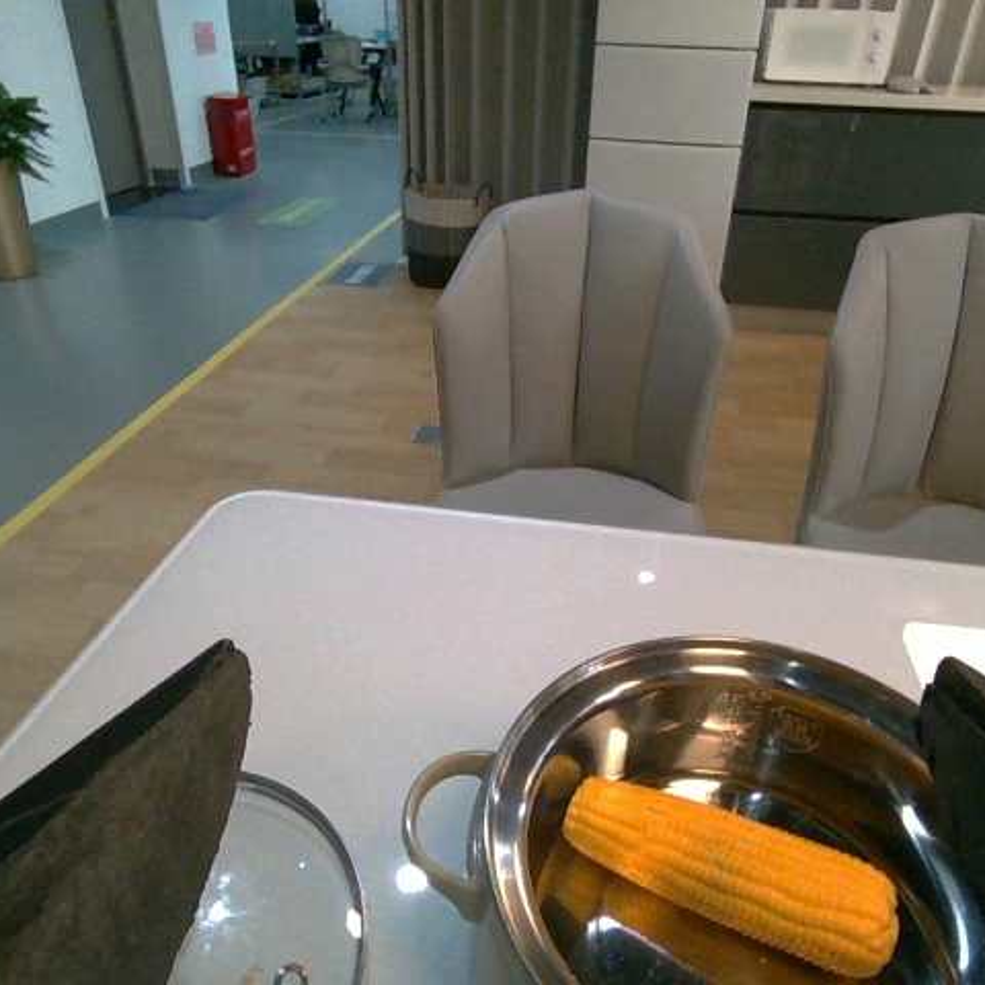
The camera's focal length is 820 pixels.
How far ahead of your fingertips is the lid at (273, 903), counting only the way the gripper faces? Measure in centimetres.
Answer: ~20.7 cm.
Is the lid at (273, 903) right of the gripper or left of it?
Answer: Left.
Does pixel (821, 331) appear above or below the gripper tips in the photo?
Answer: Above.
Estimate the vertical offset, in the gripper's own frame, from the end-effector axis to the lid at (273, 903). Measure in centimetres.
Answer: Down by 35.3 cm.
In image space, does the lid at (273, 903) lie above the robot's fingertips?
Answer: No.
